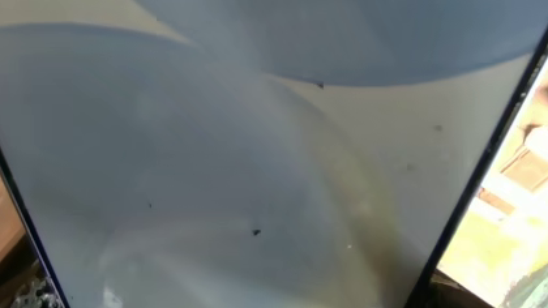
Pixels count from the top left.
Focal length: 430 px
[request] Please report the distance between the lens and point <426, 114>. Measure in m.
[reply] 0.06
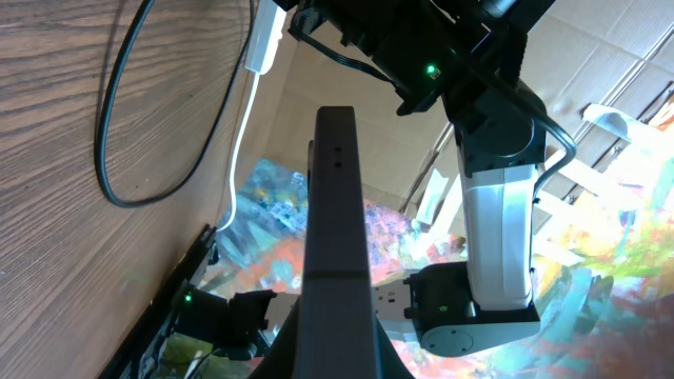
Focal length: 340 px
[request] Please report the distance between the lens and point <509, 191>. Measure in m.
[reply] 0.28
